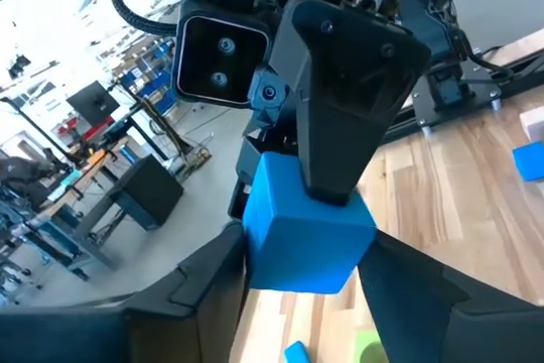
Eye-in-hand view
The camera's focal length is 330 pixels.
The lateral offset of the tan block at (539, 124) from the gripper fingertips is 0.321 m to the right.
The fingertips would draw level with the tan block at (539, 124) after a forward move of 0.310 m.
